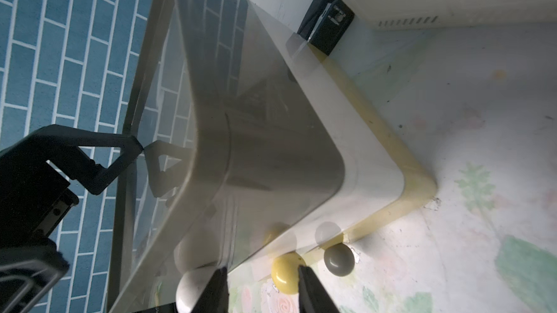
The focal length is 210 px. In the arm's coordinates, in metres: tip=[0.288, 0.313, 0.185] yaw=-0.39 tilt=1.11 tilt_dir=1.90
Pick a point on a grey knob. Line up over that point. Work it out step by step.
Grey knob: at (338, 260)
Where the gripper would land: (408, 248)
Offset right in the image: about -0.045 m
Offset up in the image: about -0.012 m
Image right, in the arm's axes = (cos(yaw), sin(yaw)) = (cos(-0.39), sin(-0.39)) = (0.925, -0.380)
Image up, in the arm's axes = (-sin(yaw), cos(yaw)) = (0.380, 0.925)
Move = offset right * image right + offset up * image up = -0.045 * (0.925, -0.380) + (-0.012) * (0.380, 0.925) = (-0.046, 0.006) m
Target = tip + move = (0.288, 0.313) + (-0.046, 0.006) = (0.242, 0.319) m
Length of the move = sqrt((-0.046)^2 + 0.006^2) = 0.046 m
Lined up to begin with (within 0.02 m)? 0.046 >= 0.02, so no
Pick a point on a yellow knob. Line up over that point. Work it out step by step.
Yellow knob: at (286, 277)
Where the gripper would land: (408, 248)
Offset right in the image: about -0.044 m
Offset up in the image: about -0.017 m
Image right, in the arm's axes = (cos(yaw), sin(yaw)) = (cos(-0.39), sin(-0.39)) = (0.925, -0.380)
Image up, in the arm's axes = (-sin(yaw), cos(yaw)) = (0.380, 0.925)
Move = offset right * image right + offset up * image up = -0.044 * (0.925, -0.380) + (-0.017) * (0.380, 0.925) = (-0.047, 0.001) m
Target = tip + move = (0.288, 0.313) + (-0.047, 0.001) = (0.241, 0.314) m
Length of the move = sqrt((-0.047)^2 + 0.001^2) = 0.047 m
Lined up to begin with (within 0.02 m)? 0.047 >= 0.02, so no
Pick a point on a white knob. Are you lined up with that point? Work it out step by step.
White knob: at (188, 287)
Where the gripper would land: (408, 248)
Offset right in the image: about -0.041 m
Offset up in the image: about -0.011 m
Image right, in the arm's axes = (cos(yaw), sin(yaw)) = (cos(-0.39), sin(-0.39)) = (0.925, -0.380)
Image up, in the arm's axes = (-sin(yaw), cos(yaw)) = (0.380, 0.925)
Move = offset right * image right + offset up * image up = -0.041 * (0.925, -0.380) + (-0.011) * (0.380, 0.925) = (-0.042, 0.005) m
Target = tip + move = (0.288, 0.313) + (-0.042, 0.005) = (0.246, 0.318) m
Length of the move = sqrt((-0.042)^2 + 0.005^2) = 0.042 m
Lined up (within 0.02 m)? 0.042 >= 0.02, so no
